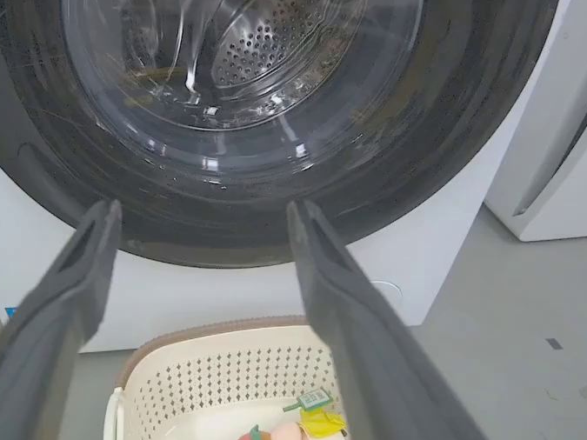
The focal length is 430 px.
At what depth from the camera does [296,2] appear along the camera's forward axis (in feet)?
1.278

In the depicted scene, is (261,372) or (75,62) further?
(261,372)

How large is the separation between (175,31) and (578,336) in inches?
30.59

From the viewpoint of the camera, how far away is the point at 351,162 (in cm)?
43.3

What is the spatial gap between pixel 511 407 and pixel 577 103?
1.604 ft

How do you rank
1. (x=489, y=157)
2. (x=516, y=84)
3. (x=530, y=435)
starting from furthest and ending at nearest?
(x=530, y=435), (x=489, y=157), (x=516, y=84)

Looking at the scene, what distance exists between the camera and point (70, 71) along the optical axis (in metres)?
0.335

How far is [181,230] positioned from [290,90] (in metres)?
0.185

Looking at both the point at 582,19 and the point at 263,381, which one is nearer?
the point at 263,381

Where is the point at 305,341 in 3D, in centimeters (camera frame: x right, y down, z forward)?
(1.1, 14.9, 54.3)

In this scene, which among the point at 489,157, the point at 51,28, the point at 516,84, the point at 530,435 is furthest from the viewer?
the point at 530,435

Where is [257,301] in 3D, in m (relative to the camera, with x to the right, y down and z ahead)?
(-0.050, 0.109, 0.579)

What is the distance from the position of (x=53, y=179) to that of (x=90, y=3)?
0.160 meters

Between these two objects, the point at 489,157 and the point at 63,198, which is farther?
the point at 489,157

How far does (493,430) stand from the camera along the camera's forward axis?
2.049 ft

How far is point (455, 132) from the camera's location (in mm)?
418

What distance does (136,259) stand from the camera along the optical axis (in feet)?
1.588

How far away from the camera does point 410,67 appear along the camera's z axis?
0.396m

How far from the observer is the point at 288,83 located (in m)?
0.438

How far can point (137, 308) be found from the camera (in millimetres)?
538

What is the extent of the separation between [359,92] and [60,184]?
1.007ft

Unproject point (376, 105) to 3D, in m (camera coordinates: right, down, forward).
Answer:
(0.078, -0.111, 0.424)

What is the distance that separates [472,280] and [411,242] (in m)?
0.331
